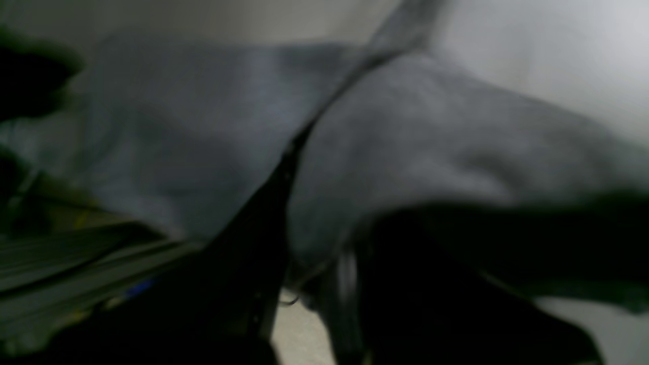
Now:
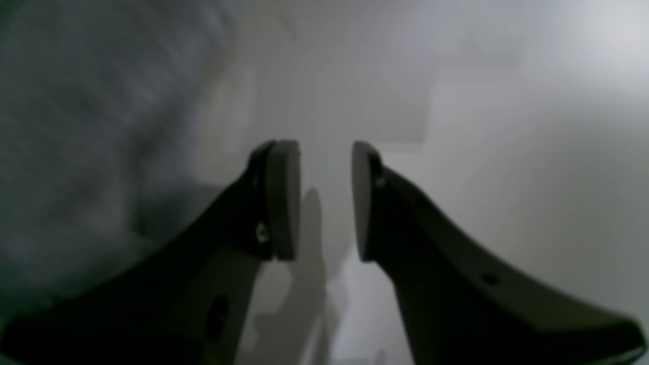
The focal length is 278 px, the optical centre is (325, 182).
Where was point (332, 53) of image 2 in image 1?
out of view
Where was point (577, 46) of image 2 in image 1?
out of view
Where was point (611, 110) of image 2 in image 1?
[533, 0]
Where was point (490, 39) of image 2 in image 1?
out of view
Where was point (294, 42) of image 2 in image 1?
out of view
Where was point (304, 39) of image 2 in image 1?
out of view
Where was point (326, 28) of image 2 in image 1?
out of view
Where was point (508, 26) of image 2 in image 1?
out of view
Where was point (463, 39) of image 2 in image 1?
out of view
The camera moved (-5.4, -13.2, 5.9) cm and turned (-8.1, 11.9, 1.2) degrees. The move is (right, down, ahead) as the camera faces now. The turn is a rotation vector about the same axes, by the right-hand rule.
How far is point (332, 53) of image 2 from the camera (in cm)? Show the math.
Match in image 1: out of view, so can't triangulate
Depth ≈ 15.1 cm
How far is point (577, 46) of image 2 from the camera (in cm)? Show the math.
Match in image 1: out of view, so can't triangulate
Depth ≈ 15.5 cm
